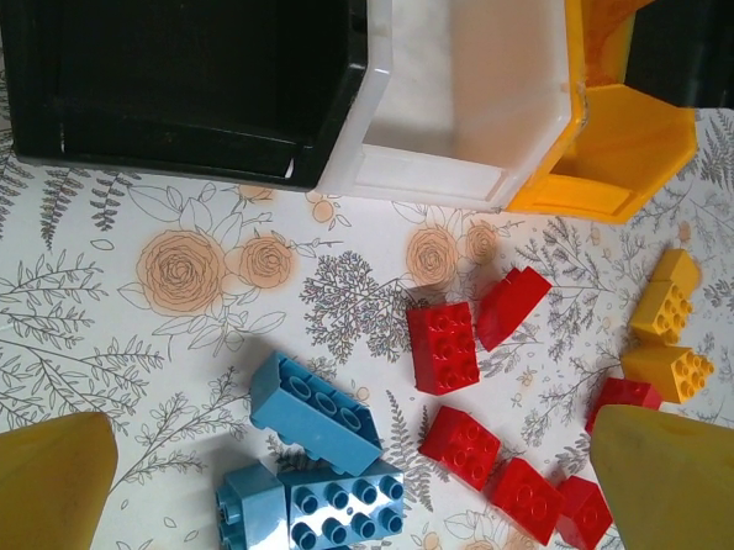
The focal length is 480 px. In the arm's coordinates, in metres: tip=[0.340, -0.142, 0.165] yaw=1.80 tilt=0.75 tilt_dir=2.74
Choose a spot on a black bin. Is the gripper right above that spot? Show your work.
Black bin: at (179, 69)
Going straight down, the gripper lands at: (196, 368)
Offset right in the picture ~ -0.014 m
Offset up in the picture ~ 0.141 m
Picture right, in the arm's axes = (cos(yaw), sin(yaw)) = (cos(1.80), sin(1.80)) = (-0.227, 0.974)
Picture up, in the arm's axes = (-sin(yaw), cos(yaw)) = (-0.974, -0.227)
Move = offset right * picture right + offset up * picture up = -0.014 * (-0.227, 0.974) + 0.141 * (-0.974, -0.227) = (-0.134, -0.046) m
New position = tip + move = (0.340, -0.142) + (-0.134, -0.046) = (0.206, -0.188) m
Length of the move = sqrt((-0.134)**2 + (-0.046)**2) = 0.142 m
Lined up (within 0.02 m)? 0.142 >= 0.02, so no
